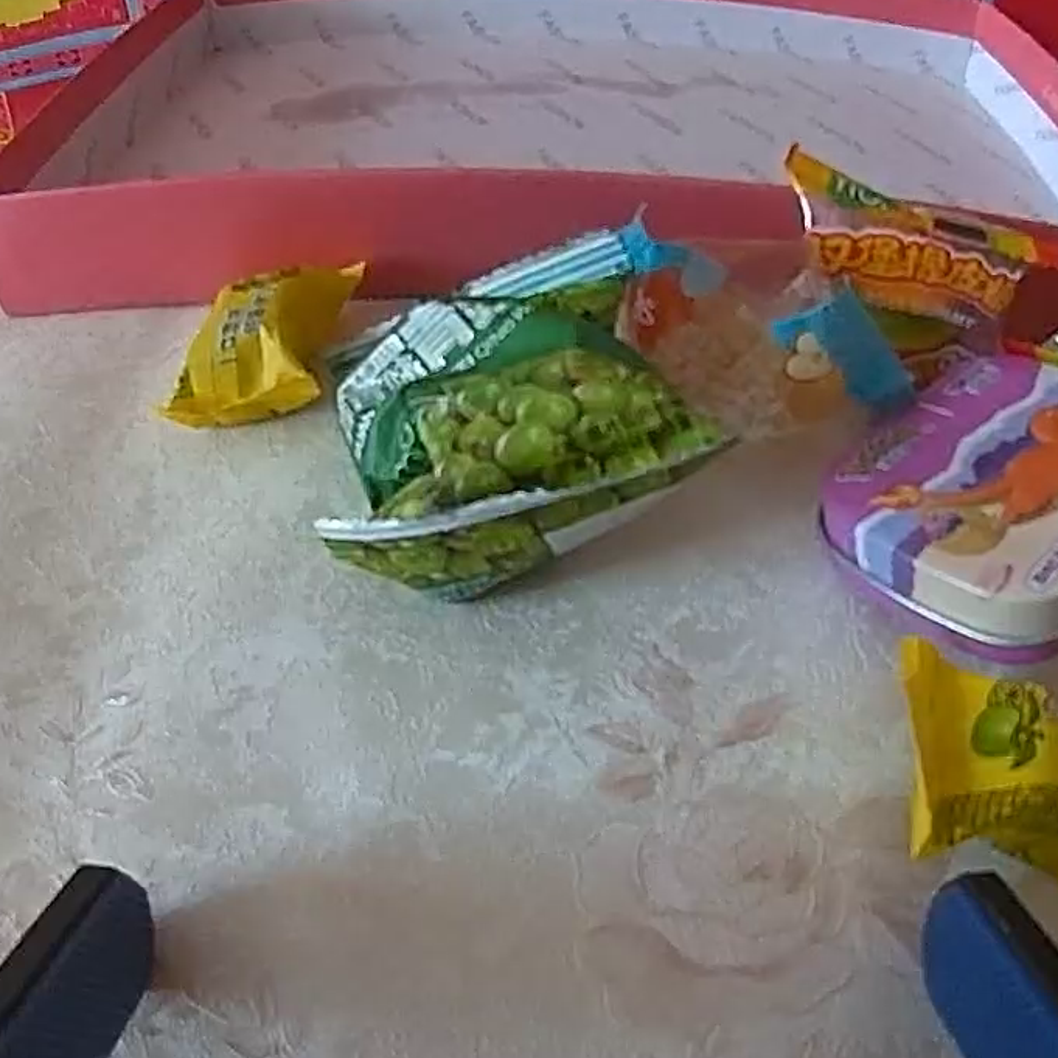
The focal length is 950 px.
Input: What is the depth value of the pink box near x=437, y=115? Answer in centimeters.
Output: 24.3
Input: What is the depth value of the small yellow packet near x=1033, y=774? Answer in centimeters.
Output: 10.6
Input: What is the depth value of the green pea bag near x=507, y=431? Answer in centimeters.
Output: 13.0
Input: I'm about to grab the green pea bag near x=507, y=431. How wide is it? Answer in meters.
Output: 0.052
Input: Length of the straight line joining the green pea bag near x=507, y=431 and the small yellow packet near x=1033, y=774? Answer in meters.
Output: 0.084
